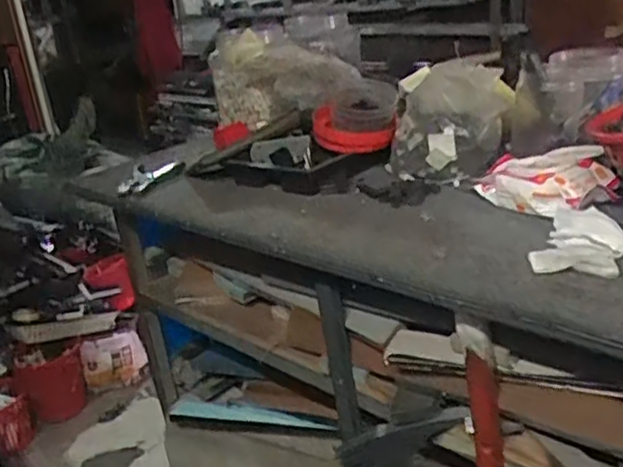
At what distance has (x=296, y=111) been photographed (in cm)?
120.7

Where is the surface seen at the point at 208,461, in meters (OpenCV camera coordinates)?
(-0.204, 0.451, 1.356)

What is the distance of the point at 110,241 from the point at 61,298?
309mm

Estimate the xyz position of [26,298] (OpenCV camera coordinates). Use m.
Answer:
(-0.876, 0.199, 2.090)

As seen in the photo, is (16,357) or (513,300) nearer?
(513,300)

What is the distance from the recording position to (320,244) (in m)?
0.910

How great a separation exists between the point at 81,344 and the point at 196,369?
0.893 meters

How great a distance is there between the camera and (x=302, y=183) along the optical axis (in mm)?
1061

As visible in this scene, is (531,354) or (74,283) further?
(74,283)

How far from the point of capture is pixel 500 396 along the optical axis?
31.59 inches

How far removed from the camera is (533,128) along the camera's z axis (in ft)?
3.556

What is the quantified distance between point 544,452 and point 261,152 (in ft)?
1.965

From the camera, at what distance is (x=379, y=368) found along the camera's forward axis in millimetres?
973

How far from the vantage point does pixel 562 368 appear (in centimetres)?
76.0

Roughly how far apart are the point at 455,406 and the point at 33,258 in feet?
5.316

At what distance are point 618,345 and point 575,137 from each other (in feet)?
1.445

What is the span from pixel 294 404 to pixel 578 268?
0.650 meters

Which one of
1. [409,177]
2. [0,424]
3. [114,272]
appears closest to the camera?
[409,177]

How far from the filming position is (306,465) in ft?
4.021

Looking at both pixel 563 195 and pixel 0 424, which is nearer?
pixel 563 195

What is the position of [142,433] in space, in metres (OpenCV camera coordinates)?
(-0.538, 0.636, 2.177)

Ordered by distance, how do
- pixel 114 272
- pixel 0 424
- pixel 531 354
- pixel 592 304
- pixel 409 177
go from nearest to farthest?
pixel 592 304 → pixel 531 354 → pixel 409 177 → pixel 0 424 → pixel 114 272

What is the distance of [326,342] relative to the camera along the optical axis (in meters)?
1.016
